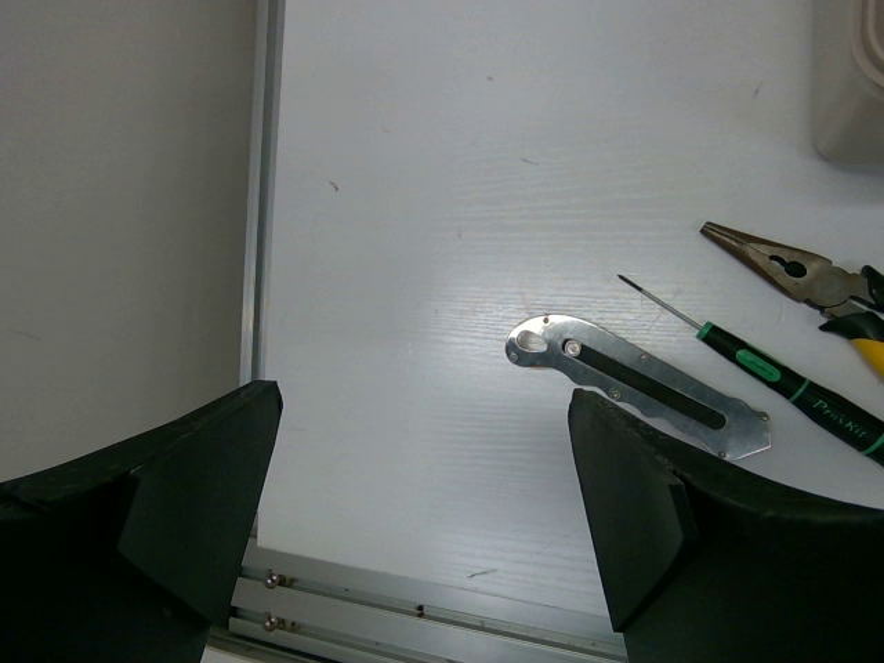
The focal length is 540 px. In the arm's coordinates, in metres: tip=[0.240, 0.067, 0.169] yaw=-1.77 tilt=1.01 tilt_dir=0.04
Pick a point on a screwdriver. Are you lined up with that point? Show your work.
Screwdriver: pixel (846, 420)
Spot straight below the gripper: (534, 391)
Offset right in the picture ≈ 0.140 m
Offset up in the picture ≈ -0.012 m
Picture right, in the arm's axes = (cos(yaw), sin(yaw)) = (cos(-1.77), sin(-1.77)) = (-0.198, -0.980)
Picture up, in the arm's axes = (-sin(yaw), cos(yaw)) = (0.980, -0.198)
Move = offset right × picture right + offset up × picture up = 0.140 × (-0.198, -0.980) + (-0.012) × (0.980, -0.198) = (-0.039, -0.135) m
Goal = tip + move = (0.240, 0.067) + (-0.039, -0.135) = (0.201, -0.068) m
Distance to move = √((-0.039)² + (-0.135)²) = 0.141 m
Lined up (within 0.02 m)? 0.141 ≥ 0.02, so no
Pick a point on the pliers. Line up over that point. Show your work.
Pliers: pixel (846, 296)
Spot straight below the gripper: (534, 391)
Offset right in the picture ≈ 0.143 m
Offset up in the picture ≈ 0.043 m
Picture right, in the arm's axes = (cos(yaw), sin(yaw)) = (cos(-1.77), sin(-1.77)) = (-0.198, -0.980)
Picture up, in the arm's axes = (-sin(yaw), cos(yaw)) = (0.980, -0.198)
Move = offset right × picture right + offset up × picture up = 0.143 × (-0.198, -0.980) + 0.043 × (0.980, -0.198) = (0.014, -0.149) m
Goal = tip + move = (0.240, 0.067) + (0.014, -0.149) = (0.254, -0.082) m
Distance to move = √(0.014² + (-0.149)²) = 0.150 m
Lined up to begin with (within 0.02 m)? 0.150 ≥ 0.02, so no
